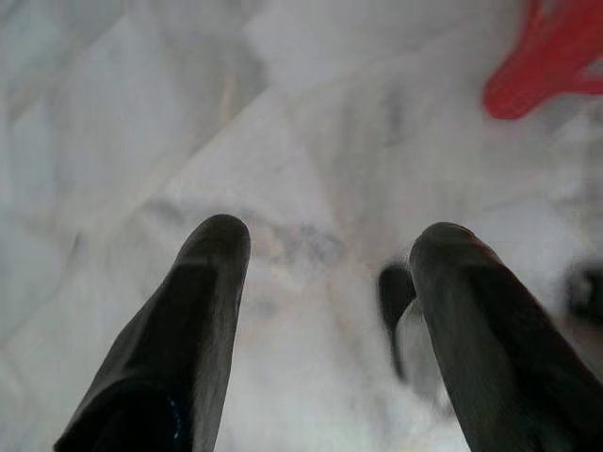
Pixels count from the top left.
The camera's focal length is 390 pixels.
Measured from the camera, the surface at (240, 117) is 27.5 inches away.
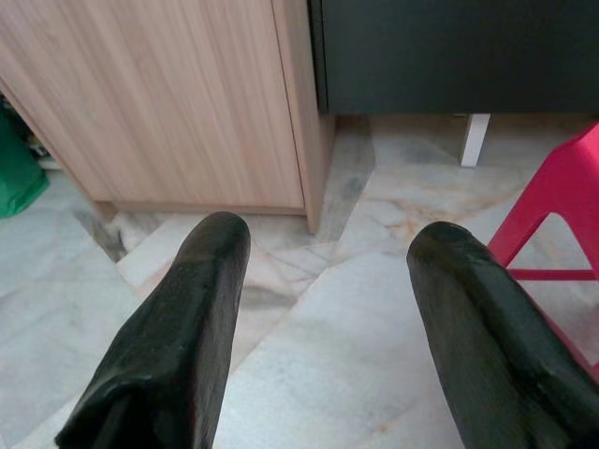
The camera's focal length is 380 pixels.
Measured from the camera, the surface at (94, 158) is 32.1 inches away.
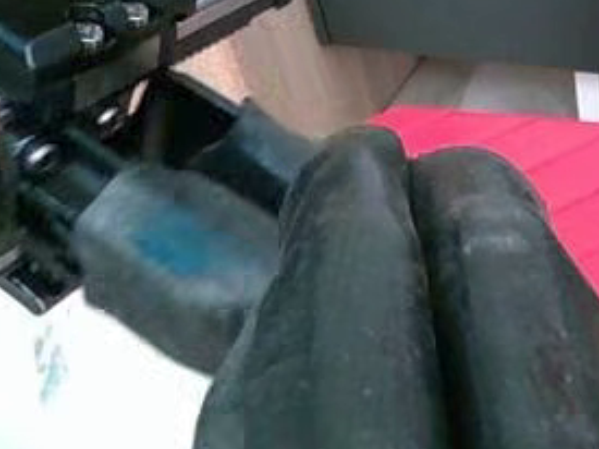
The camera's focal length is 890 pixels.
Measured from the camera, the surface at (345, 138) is 3.6 inches away.
